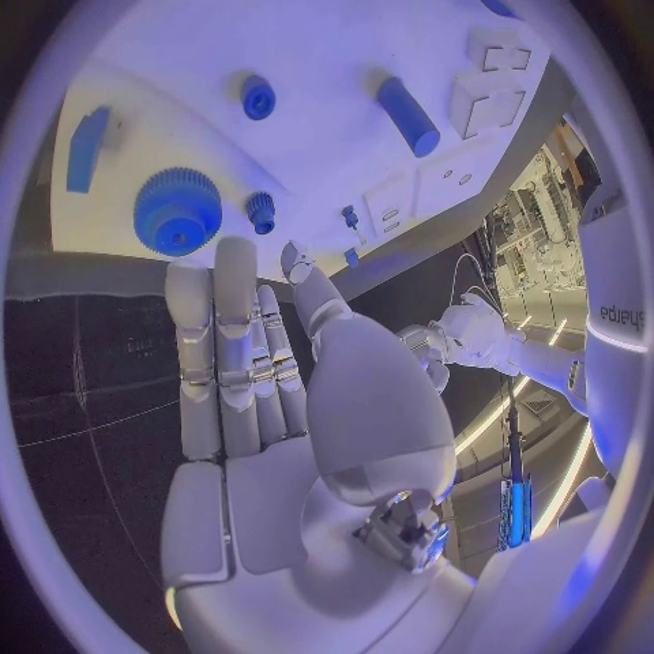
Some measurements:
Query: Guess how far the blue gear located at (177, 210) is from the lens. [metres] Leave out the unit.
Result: 0.080
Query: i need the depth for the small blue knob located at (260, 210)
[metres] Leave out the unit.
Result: 0.126
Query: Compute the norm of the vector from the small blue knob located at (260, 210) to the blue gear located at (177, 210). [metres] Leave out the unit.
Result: 0.062
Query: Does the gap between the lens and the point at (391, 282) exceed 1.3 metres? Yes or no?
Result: No
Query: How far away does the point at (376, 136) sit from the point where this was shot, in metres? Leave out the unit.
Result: 0.096
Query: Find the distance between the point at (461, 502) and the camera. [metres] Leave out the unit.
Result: 1.736
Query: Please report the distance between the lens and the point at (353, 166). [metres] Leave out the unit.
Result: 0.134
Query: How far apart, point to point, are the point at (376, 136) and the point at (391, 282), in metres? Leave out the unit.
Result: 0.673
